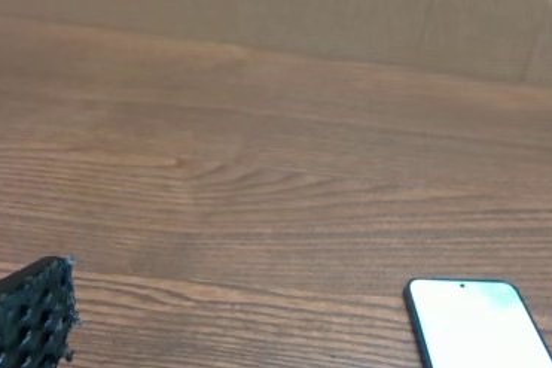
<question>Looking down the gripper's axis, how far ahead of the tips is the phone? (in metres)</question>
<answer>0.124</answer>
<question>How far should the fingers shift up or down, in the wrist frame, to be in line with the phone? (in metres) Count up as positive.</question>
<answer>-0.171</answer>
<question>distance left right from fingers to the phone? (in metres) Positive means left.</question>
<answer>-0.101</answer>
